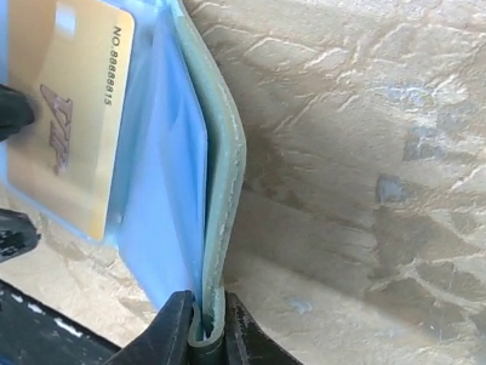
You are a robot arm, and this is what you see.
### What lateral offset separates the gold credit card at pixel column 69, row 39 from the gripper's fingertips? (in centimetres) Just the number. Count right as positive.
-4.5

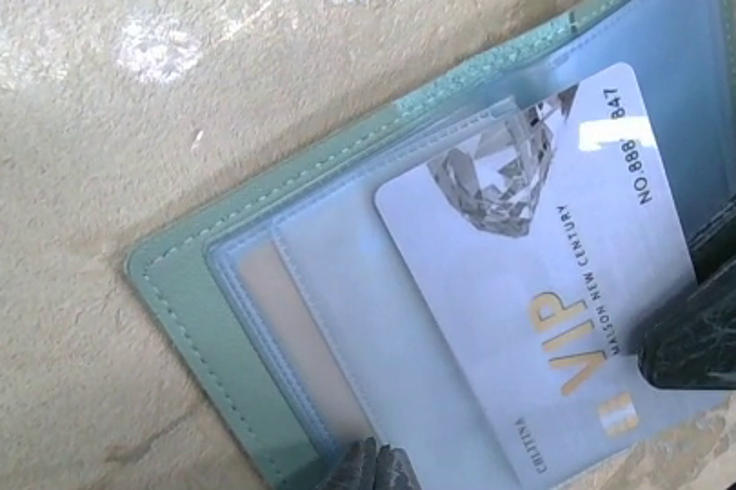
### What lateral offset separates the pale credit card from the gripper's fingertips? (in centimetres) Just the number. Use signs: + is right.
3.3

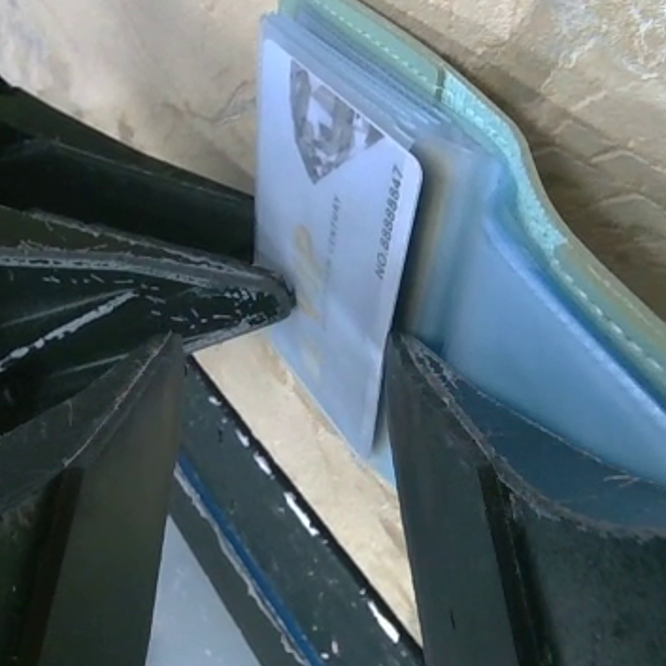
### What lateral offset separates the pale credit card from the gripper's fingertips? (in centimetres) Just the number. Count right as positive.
1.1

